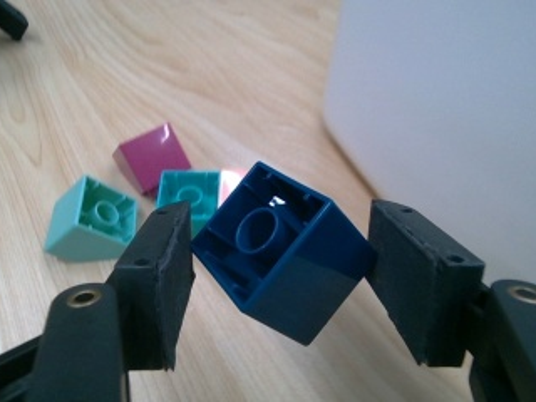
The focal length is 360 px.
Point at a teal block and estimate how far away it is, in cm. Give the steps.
Pixel: (92, 221)
Edge pixels: (74, 259), (110, 187)
Span in the image = √((110 − 74)² + (259 − 187)²) = 80 px
True span ≈ 3.9 cm
Distance = focal length × true span / span in the image = 360 × 3.9 / 80 = 17.6 cm
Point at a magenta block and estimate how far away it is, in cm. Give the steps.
Pixel: (149, 154)
Edge pixels: (126, 175), (179, 146)
Span in the image = √((179 − 126)² + (175 − 146)²) = 60 px
True span ≈ 3.4 cm
Distance = focal length × true span / span in the image = 360 × 3.4 / 60 = 20.4 cm
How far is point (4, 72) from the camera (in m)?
0.287
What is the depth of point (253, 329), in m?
0.165
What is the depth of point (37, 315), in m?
0.165
